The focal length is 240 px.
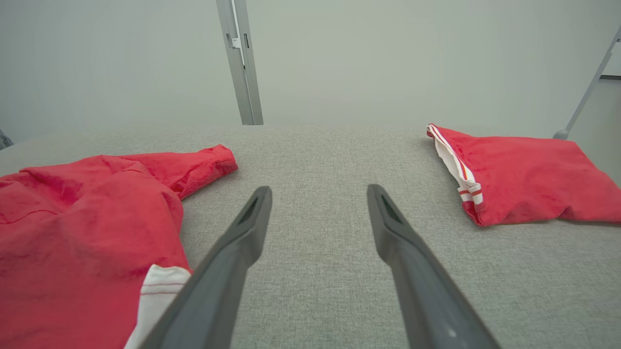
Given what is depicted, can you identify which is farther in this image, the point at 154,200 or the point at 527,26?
the point at 527,26

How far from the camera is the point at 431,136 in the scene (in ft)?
1.20

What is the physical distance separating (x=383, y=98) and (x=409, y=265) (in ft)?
2.31

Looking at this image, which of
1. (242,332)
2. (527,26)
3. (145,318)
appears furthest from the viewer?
(527,26)

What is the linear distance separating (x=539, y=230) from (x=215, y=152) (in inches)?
13.90

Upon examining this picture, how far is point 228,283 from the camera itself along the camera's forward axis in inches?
2.67

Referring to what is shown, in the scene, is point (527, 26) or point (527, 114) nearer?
point (527, 26)

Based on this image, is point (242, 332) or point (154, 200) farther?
point (154, 200)

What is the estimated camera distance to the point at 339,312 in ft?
0.57

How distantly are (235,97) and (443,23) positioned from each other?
0.60 m

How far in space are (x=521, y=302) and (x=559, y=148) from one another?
0.25 m

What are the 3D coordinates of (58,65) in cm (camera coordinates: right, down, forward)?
(-81.7, -35.4, 73.3)

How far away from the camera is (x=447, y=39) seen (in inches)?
23.83

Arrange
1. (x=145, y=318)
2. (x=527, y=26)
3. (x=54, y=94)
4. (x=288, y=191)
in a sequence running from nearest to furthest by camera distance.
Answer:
(x=145, y=318) < (x=288, y=191) < (x=527, y=26) < (x=54, y=94)

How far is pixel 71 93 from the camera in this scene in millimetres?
786

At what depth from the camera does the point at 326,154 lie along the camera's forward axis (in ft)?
1.13

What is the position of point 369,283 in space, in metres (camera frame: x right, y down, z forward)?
(0.047, 0.087, 0.188)

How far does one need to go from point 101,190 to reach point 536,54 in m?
0.93

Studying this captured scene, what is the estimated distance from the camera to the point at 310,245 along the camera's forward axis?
8.53 inches

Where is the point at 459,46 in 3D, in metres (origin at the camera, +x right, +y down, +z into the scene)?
(0.389, -0.331, 0.611)

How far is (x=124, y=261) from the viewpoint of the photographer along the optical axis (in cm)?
16.4

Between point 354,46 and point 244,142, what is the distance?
1.456 ft

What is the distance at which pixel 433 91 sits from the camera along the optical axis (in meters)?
0.68
